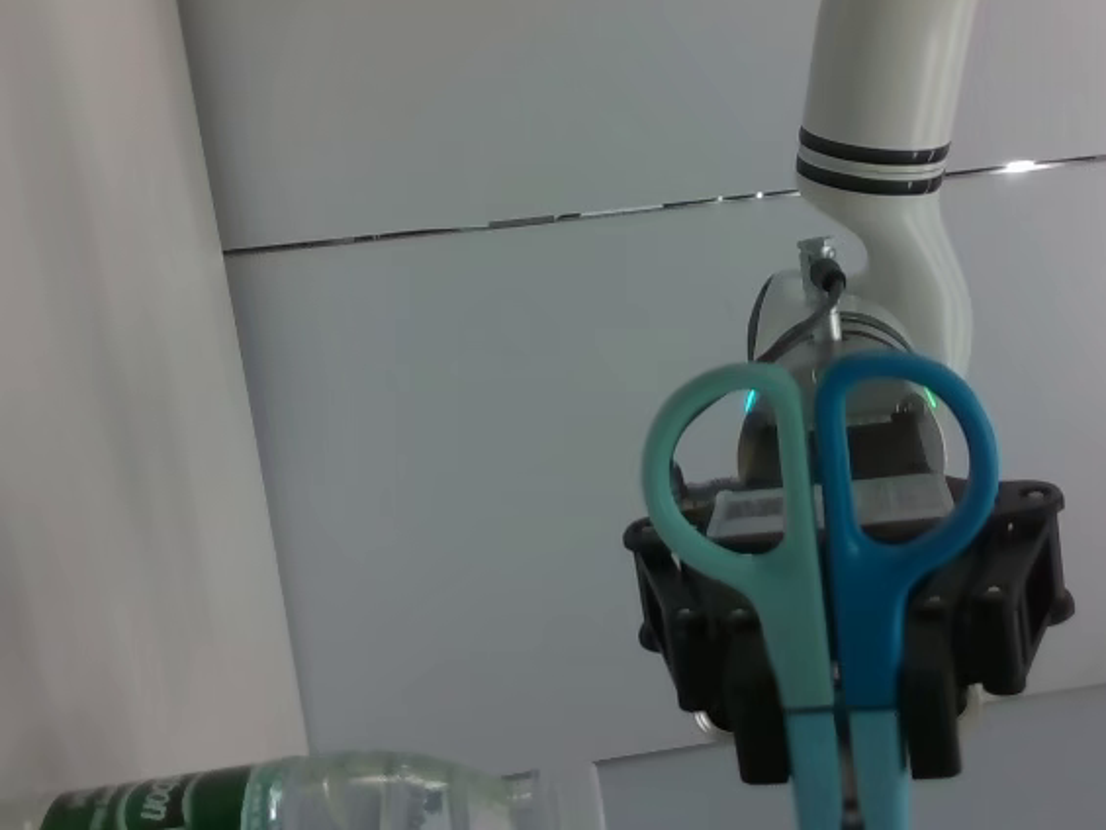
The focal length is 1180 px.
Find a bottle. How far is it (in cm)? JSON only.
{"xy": [359, 789], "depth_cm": 32.4}
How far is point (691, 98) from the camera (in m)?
0.77
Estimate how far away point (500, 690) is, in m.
0.85
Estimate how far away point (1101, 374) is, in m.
0.85
